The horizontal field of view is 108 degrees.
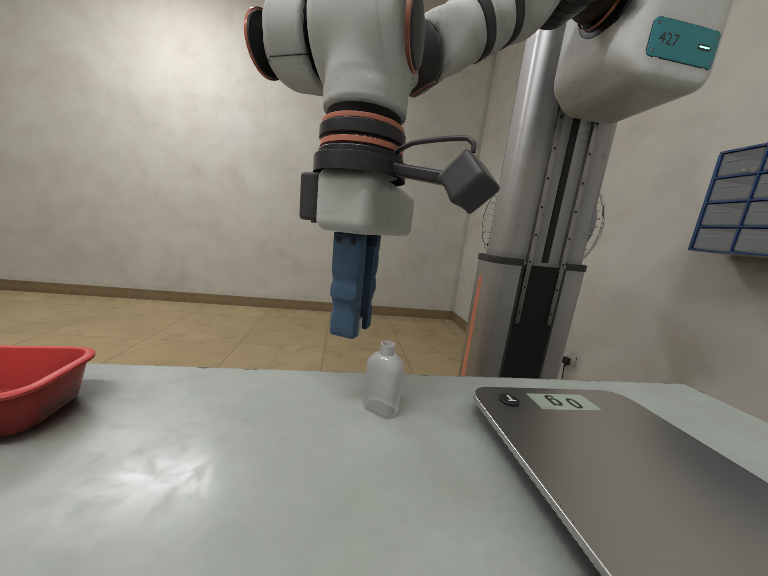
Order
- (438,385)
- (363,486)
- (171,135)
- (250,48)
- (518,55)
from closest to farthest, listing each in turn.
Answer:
(363,486)
(250,48)
(438,385)
(518,55)
(171,135)

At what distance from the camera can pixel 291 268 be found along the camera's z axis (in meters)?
2.811

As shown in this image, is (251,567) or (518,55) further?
(518,55)

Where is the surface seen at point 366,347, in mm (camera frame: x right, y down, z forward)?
(-136, 462, 2175)

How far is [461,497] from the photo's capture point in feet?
0.571

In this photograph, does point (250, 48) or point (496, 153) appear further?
point (496, 153)

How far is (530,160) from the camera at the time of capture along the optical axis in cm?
59.6

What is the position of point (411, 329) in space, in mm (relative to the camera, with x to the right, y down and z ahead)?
(264, 399, 2693)

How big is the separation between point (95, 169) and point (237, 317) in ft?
5.732

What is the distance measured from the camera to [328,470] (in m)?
0.183

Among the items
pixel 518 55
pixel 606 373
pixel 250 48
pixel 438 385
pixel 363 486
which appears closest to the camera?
pixel 363 486

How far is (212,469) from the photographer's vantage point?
174mm

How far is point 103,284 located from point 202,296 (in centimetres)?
85.9

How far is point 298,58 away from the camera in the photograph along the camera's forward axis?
194mm

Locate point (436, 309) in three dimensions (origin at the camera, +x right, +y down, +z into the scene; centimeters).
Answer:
(58.3, 23.9, 311.2)

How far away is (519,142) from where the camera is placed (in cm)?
59.9

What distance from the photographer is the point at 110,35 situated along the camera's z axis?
2.235 metres

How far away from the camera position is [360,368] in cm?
184.2

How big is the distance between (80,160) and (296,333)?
7.786 feet

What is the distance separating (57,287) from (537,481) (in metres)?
3.906

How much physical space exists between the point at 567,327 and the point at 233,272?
282.8 cm

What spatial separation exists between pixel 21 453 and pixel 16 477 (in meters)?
0.022

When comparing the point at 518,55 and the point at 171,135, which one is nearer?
the point at 518,55
